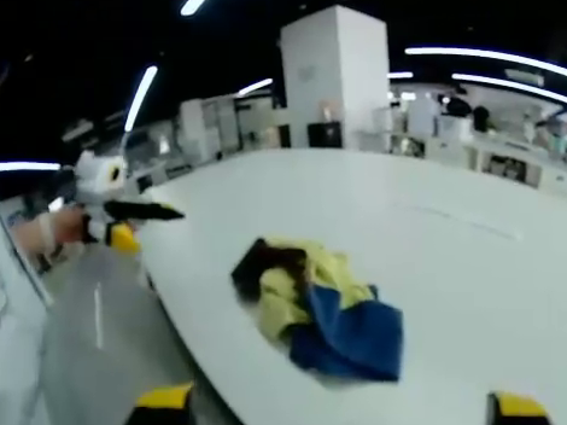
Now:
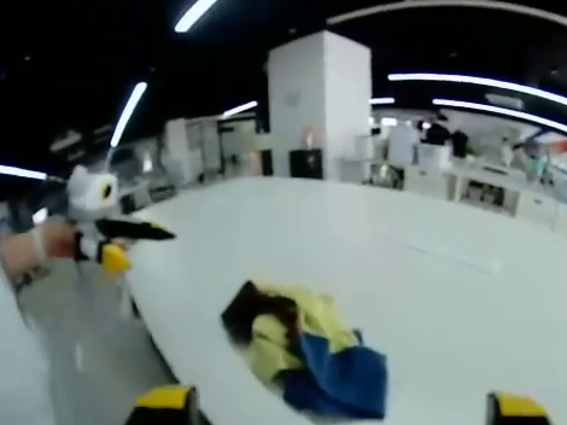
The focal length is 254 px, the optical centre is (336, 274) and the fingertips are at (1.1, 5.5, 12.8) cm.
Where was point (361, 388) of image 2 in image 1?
[374, 345]
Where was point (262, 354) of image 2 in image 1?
[269, 309]
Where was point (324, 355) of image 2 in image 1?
[334, 309]
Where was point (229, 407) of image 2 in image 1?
[235, 371]
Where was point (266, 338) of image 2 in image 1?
[273, 292]
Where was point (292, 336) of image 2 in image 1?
[301, 288]
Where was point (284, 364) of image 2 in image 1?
[291, 317]
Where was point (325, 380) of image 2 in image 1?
[333, 336]
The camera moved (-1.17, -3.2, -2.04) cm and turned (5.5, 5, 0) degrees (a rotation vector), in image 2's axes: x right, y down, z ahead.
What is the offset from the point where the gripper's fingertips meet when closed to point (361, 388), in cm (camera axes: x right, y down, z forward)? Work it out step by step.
Match in image 1: (374, 345)
Lens distortion: too large to triangulate
Depth by eye ≈ 27.7 cm
Right of the camera ≈ 2.9 cm
Down from the camera ≈ 13.4 cm
Offset = (right, down, depth) - fingertips = (2.9, 13.4, 27.7) - (1.1, 5.5, 12.8) = (1.8, 7.9, 14.9) cm
Between the fingers? no
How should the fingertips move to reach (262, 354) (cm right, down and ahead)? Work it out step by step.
Match in image 1: (269, 309)
Lens distortion: too large to triangulate
Depth by eye ≈ 30.9 cm
Right of the camera ≈ -9.7 cm
Down from the camera ≈ 10.4 cm
Offset = (right, down, depth) - fingertips = (-9.7, 10.4, 30.9) - (1.1, 5.5, 12.8) = (-10.8, 4.9, 18.1) cm
Between the fingers? no
